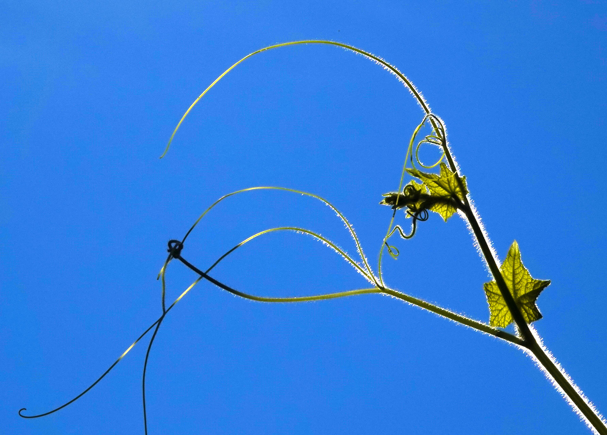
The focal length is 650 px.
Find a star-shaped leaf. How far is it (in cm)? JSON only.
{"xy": [516, 290], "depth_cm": 30.5}
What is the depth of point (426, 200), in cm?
32.8
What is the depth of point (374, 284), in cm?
33.2
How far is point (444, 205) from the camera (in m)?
0.323
